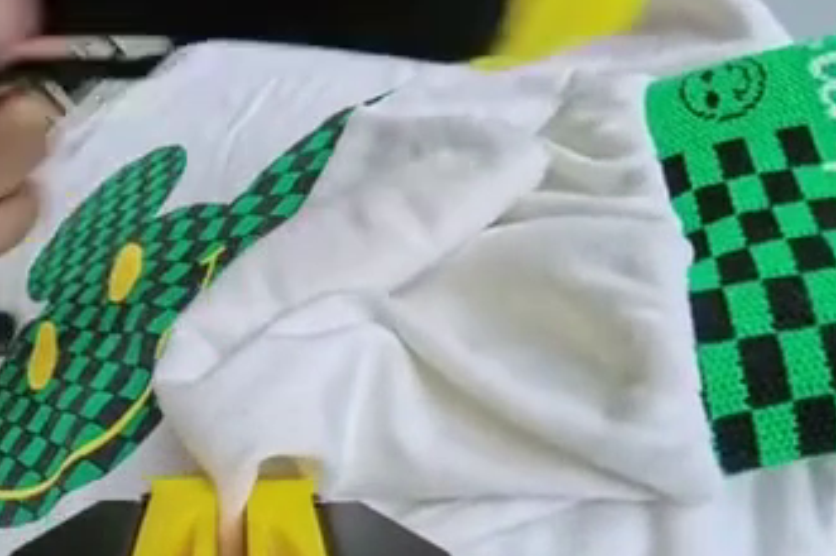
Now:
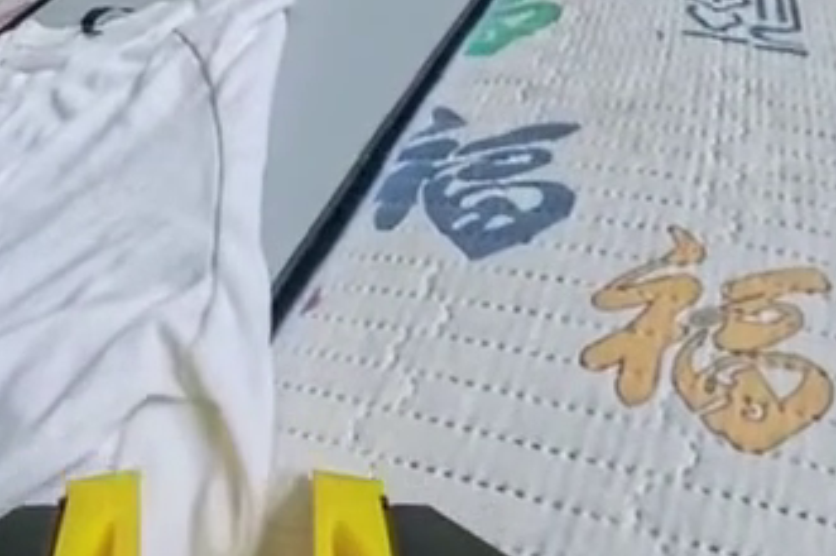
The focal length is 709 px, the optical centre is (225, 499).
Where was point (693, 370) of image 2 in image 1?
out of view
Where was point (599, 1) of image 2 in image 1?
out of view
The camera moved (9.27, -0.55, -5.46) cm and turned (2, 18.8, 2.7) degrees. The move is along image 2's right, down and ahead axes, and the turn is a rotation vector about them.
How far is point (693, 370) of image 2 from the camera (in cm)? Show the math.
In image 1: out of view, so can't triangulate
Estimated depth ≈ 21.2 cm
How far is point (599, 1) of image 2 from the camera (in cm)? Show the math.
In image 1: out of view, so can't triangulate
Estimated depth ≈ 34.3 cm
